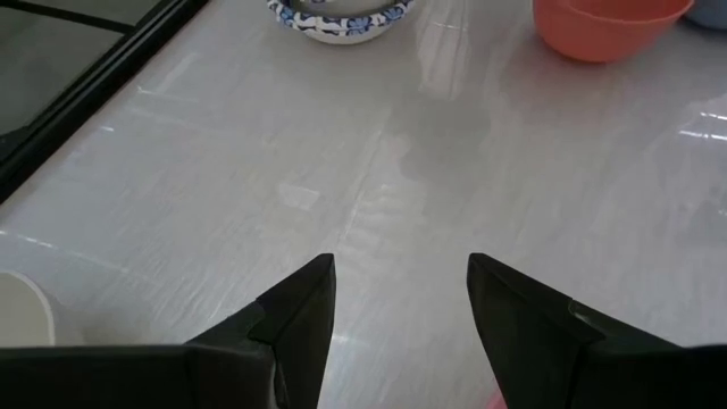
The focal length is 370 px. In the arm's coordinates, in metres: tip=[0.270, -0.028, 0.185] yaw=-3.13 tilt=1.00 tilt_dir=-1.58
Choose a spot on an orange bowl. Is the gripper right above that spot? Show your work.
Orange bowl: at (596, 30)
Spot straight below the gripper: (373, 398)
Gap right in the image ≈ 0.234 m
Gap up in the image ≈ 0.332 m
Image right, in the arm's axes = (cos(yaw), sin(yaw)) = (cos(-3.13), sin(-3.13)) = (-1.000, -0.012)
Image up, in the arm's axes = (-sin(yaw), cos(yaw)) = (0.012, -1.000)
Move = gap right · image right + gap up · image up = 0.234 · (-1.000, -0.012) + 0.332 · (0.012, -1.000) = (-0.230, -0.335) m
New position = tip + move = (0.270, -0.028) + (-0.230, -0.335) = (0.040, -0.363) m
Length of the move = √((-0.230)² + (-0.335)²) = 0.406 m
Lined up (within 0.02 m)? 0.406 ≥ 0.02, so no
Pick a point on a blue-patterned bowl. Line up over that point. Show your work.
Blue-patterned bowl: at (334, 30)
Spot straight below the gripper: (373, 398)
Gap right in the image ≈ -0.046 m
Gap up in the image ≈ 0.372 m
Image right, in the arm's axes = (cos(yaw), sin(yaw)) = (cos(-3.13), sin(-3.13)) = (-1.000, -0.012)
Image up, in the arm's axes = (-sin(yaw), cos(yaw)) = (0.012, -1.000)
Move = gap right · image right + gap up · image up = -0.046 · (-1.000, -0.012) + 0.372 · (0.012, -1.000) = (0.050, -0.371) m
New position = tip + move = (0.270, -0.028) + (0.050, -0.371) = (0.320, -0.399) m
Length of the move = √(0.050² + (-0.371)²) = 0.374 m
Lined up already (within 0.02 m)? 0.374 ≥ 0.02, so no
